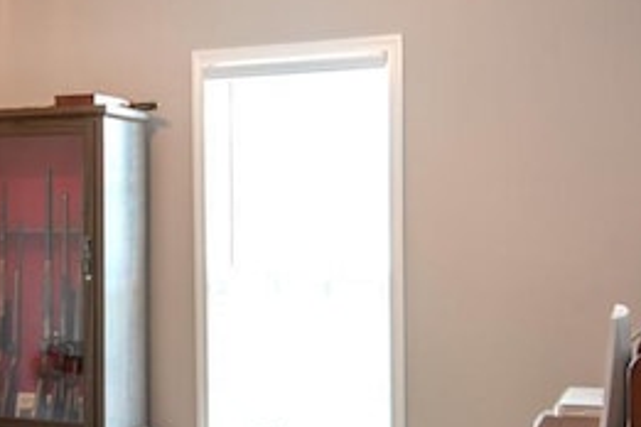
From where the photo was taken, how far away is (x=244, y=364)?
460 cm

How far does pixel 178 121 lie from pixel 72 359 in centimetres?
111

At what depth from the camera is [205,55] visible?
14.9 ft

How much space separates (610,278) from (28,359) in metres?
2.32

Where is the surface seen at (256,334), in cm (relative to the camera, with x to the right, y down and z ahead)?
(-28, 52, 459)

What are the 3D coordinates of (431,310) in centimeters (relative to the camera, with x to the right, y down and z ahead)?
(43, 38, 428)

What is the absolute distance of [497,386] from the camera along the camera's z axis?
13.8 ft

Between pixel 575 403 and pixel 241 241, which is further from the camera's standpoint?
pixel 241 241

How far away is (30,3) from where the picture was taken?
4.78 meters

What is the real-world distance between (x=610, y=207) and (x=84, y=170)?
2009 millimetres

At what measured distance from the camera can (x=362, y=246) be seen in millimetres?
4460

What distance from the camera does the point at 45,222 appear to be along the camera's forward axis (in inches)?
173

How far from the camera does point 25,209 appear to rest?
14.5 ft

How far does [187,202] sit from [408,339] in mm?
1101

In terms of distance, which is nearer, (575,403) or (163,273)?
(575,403)

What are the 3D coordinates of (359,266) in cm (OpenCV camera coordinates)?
(16, 22, 446)

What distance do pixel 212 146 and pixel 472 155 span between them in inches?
43.2

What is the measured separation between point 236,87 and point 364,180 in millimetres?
682

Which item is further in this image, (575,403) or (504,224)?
(504,224)

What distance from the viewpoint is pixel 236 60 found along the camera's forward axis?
178 inches

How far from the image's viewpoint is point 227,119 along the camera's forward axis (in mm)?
4593
